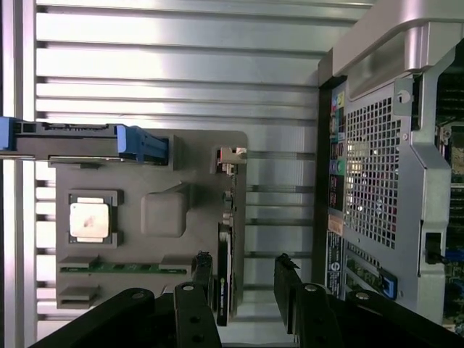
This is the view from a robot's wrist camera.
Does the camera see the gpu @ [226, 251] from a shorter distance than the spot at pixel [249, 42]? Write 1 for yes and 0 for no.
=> 1
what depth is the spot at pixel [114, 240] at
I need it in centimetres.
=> 31.7 centimetres.
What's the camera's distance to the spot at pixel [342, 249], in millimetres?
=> 326 millimetres.
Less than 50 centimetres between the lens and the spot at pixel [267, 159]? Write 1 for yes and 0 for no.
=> 1
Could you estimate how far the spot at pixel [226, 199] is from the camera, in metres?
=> 0.268 metres.
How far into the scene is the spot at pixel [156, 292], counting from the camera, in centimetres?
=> 33.1 centimetres.
